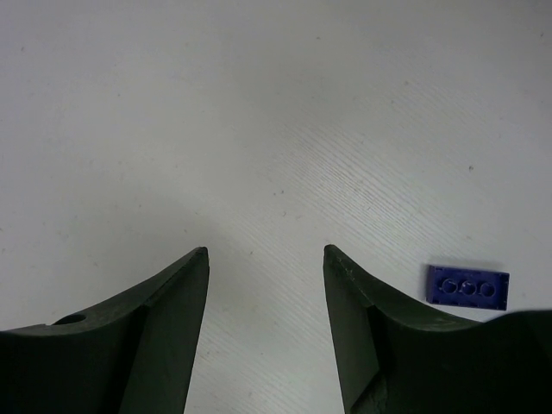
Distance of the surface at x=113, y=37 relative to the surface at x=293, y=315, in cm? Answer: 29.0 cm.
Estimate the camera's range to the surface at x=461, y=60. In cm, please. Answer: 29.5 cm.
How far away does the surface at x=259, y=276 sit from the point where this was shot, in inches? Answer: 11.5 in.
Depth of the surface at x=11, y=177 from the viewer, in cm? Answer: 29.7 cm.
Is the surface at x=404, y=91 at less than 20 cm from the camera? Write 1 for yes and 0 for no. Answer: 0
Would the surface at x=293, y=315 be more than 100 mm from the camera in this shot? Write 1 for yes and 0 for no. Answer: 1
